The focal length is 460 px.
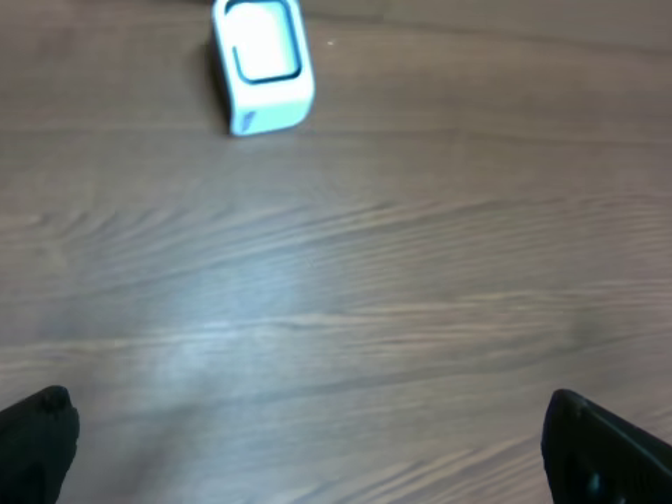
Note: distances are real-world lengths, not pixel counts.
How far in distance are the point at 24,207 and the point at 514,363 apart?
55.3cm

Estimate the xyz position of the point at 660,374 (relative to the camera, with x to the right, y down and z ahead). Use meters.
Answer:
(0.424, 0.162, 0.632)

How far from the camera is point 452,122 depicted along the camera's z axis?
0.616 meters

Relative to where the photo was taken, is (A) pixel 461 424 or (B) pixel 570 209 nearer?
(A) pixel 461 424

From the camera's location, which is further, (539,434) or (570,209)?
(570,209)

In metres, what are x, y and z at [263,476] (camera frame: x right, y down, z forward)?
(-0.068, 0.212, 0.421)

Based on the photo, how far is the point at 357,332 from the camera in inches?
19.38

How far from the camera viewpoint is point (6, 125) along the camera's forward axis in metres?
0.412

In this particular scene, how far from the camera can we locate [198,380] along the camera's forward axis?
420 mm

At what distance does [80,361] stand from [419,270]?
366mm

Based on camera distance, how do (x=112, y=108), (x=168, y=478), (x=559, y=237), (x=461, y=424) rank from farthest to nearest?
(x=559, y=237), (x=461, y=424), (x=112, y=108), (x=168, y=478)

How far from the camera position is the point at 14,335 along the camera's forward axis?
1.224 ft

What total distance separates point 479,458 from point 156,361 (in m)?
0.359

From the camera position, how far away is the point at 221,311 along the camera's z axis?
445 millimetres

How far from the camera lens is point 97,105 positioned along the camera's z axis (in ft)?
1.475

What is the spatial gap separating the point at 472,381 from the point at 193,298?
1.058ft

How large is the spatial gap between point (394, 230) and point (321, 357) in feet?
0.567

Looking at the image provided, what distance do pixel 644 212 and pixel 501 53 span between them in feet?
1.024

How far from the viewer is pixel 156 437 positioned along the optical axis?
395mm

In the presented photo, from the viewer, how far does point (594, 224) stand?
65.9 centimetres

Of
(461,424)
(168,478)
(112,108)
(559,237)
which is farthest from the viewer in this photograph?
(559,237)

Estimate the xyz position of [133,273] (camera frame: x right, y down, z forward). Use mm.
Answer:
(-195, 21, 422)
